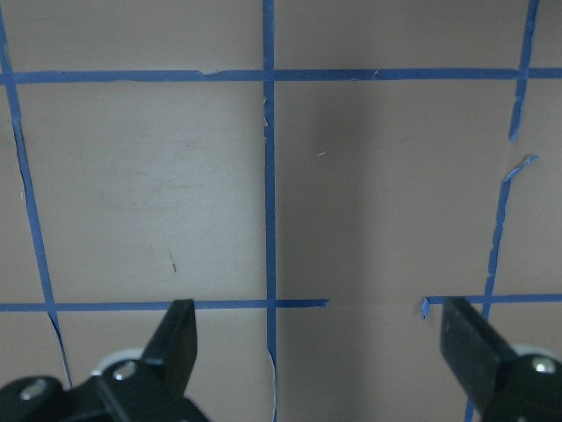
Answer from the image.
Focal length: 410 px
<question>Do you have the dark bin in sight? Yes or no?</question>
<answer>no</answer>
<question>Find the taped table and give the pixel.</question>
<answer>(133, 192)</answer>
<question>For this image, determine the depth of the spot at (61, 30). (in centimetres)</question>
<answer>Roughly 36.1 cm.</answer>
